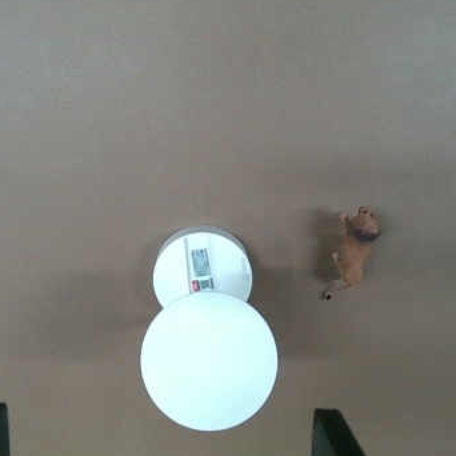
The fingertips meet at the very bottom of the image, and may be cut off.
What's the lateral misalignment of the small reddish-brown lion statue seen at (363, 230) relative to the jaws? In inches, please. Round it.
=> 8 inches to the right
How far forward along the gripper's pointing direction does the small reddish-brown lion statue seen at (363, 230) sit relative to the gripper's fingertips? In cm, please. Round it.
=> 40 centimeters
